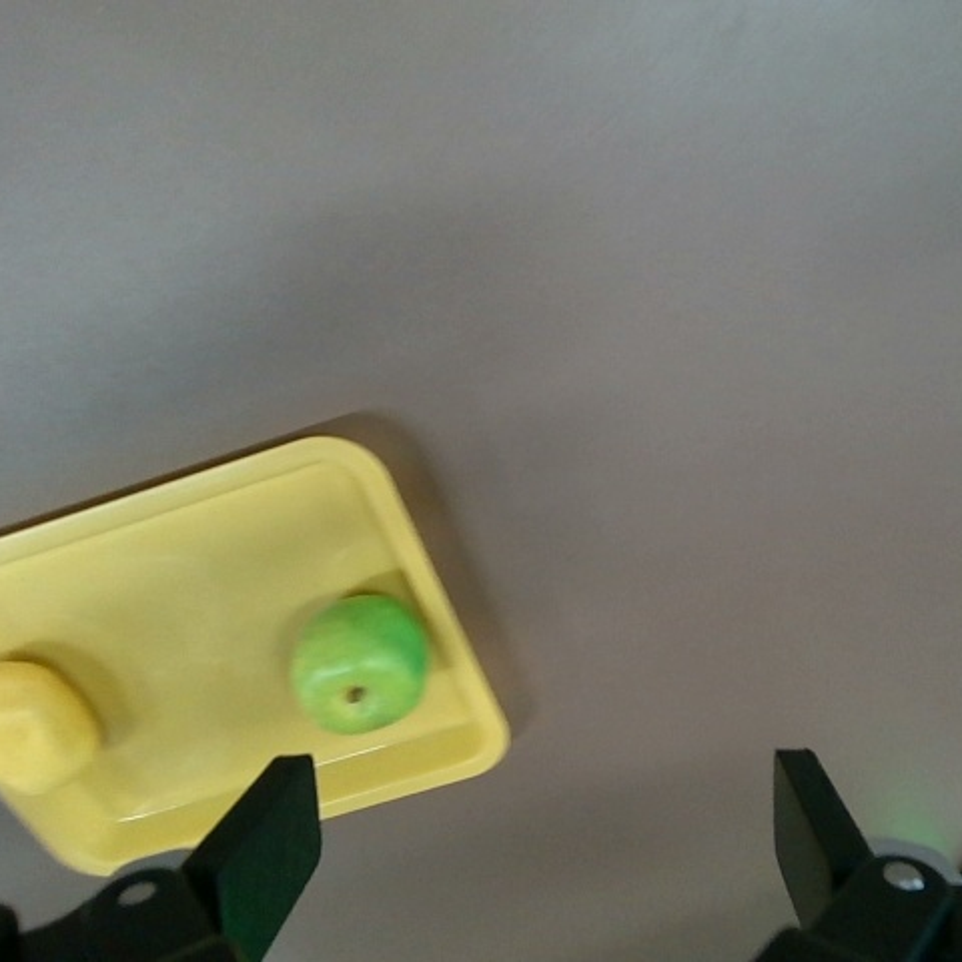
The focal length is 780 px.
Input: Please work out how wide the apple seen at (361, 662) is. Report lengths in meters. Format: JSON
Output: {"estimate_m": 0.082}
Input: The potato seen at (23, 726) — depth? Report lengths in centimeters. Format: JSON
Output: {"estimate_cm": 47.9}
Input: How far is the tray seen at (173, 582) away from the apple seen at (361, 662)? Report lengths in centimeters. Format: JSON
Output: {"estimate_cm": 14.4}
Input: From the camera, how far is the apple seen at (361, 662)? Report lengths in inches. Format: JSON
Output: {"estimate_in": 17.5}
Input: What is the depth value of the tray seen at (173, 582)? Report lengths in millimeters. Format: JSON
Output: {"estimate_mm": 485}
